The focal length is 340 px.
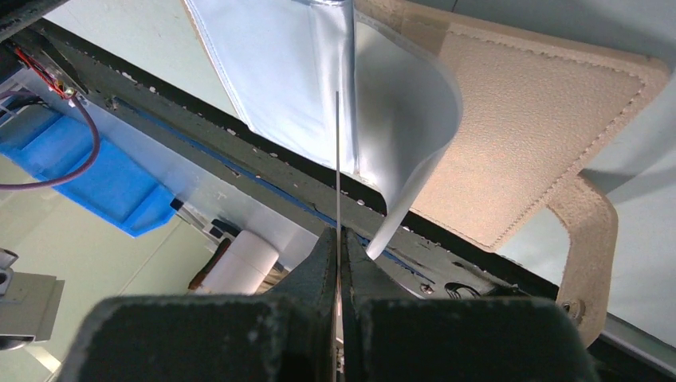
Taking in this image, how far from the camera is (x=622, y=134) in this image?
87mm

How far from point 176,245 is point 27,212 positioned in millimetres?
538

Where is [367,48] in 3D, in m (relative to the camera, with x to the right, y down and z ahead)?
(0.008, -0.044, 0.104)

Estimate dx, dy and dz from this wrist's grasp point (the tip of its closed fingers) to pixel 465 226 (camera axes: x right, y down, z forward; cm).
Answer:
(5.9, -0.1, 1.1)

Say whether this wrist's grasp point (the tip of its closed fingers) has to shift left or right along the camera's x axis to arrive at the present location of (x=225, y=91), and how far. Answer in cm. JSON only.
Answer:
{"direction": "left", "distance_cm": 6.0}

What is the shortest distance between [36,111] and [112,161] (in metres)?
0.159

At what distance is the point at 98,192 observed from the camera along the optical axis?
0.607m

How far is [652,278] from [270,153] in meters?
0.203

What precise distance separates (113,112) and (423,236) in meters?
0.366

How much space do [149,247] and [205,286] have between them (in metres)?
1.169

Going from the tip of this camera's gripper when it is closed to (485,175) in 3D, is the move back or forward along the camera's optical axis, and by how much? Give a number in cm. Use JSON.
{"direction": "back", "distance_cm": 2.4}

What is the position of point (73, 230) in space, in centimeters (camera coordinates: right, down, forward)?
(-102.7, 14.6, 130.5)

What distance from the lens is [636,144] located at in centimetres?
8.8

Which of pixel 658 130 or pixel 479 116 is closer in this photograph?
pixel 658 130

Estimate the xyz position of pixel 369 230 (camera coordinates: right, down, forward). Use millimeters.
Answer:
(20, 27, 242)

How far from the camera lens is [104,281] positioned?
4.619 feet

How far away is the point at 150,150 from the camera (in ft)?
1.495

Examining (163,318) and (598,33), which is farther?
(598,33)

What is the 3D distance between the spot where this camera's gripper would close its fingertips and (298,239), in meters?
0.258

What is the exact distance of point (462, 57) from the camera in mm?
94

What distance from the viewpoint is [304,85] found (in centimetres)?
13.3

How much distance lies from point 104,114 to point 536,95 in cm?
47.6

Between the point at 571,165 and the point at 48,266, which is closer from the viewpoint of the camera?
the point at 571,165

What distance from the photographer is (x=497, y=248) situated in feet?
0.529

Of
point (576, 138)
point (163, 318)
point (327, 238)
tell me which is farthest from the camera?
point (327, 238)

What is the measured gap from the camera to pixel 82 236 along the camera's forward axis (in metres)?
1.327

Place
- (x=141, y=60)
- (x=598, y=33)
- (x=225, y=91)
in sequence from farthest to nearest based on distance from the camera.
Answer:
(x=141, y=60)
(x=225, y=91)
(x=598, y=33)
